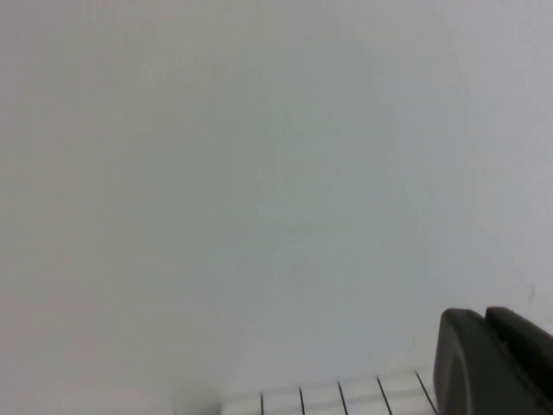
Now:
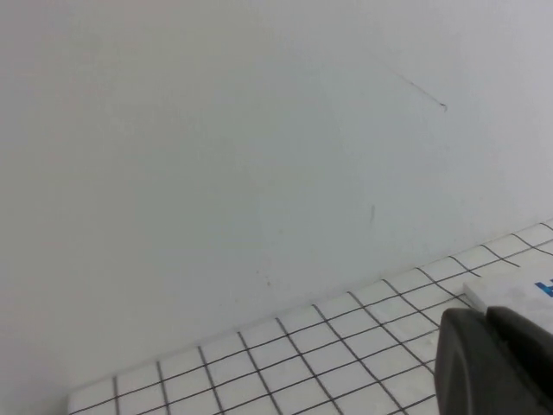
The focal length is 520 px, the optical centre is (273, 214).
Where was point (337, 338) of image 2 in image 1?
hidden
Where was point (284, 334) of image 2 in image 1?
[422, 389]
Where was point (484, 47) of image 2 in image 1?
out of view
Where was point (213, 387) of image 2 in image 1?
out of view
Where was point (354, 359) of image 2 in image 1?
out of view
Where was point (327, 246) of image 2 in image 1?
hidden
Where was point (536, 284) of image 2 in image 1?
out of view
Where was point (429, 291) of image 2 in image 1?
out of view
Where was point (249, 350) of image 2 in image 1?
[386, 399]
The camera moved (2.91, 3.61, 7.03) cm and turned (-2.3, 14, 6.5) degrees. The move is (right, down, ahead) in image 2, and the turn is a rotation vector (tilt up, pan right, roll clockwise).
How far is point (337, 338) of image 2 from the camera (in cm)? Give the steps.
In image 1: hidden, so can't triangulate
Depth by eye ≈ 58.2 cm
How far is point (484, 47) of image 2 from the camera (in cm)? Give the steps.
In image 1: out of view, so can't triangulate
Depth by eye ≈ 58.7 cm
